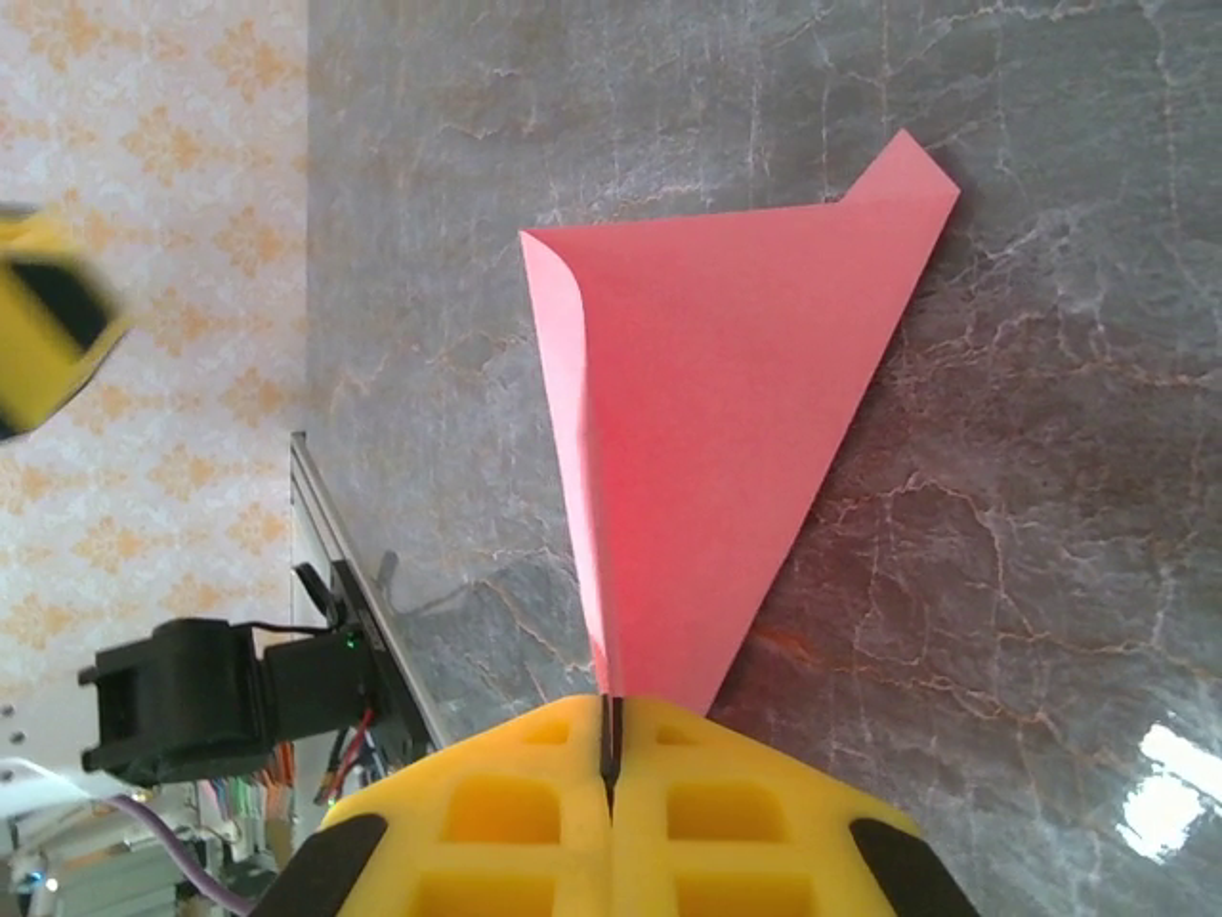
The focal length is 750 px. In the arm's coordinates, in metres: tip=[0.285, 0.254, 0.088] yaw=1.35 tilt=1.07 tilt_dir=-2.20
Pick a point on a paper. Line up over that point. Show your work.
Paper: pixel (711, 344)
Spot straight below the gripper: (971, 631)
Error right in the picture ≈ -0.025 m
Error up in the picture ≈ 0.050 m
Picture right, in the arm's axes = (cos(yaw), sin(yaw)) = (cos(1.35), sin(1.35)) = (0.219, 0.976)
Picture up, in the arm's axes = (-sin(yaw), cos(yaw)) = (-0.976, 0.219)
Move = error right · picture right + error up · picture up = -0.025 · (0.219, 0.976) + 0.050 · (-0.976, 0.219) = (-0.054, -0.013) m
New position = tip + move = (0.285, 0.254) + (-0.054, -0.013) = (0.231, 0.241) m
Distance to move = √((-0.054)² + (-0.013)²) = 0.056 m
Lined up to begin with (within 0.02 m)? 0.056 ≥ 0.02, so no
